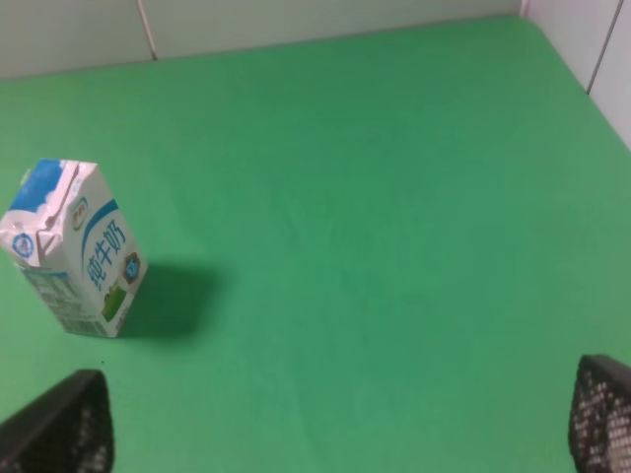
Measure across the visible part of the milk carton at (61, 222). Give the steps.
True size ≈ 11.6 cm
Endpoints: (24, 175), (129, 308)
Size in the image = sqrt((129 - 24)^2 + (308 - 175)^2) = 169 px
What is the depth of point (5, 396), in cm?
39.5
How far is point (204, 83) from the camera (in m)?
0.61
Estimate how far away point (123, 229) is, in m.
0.42
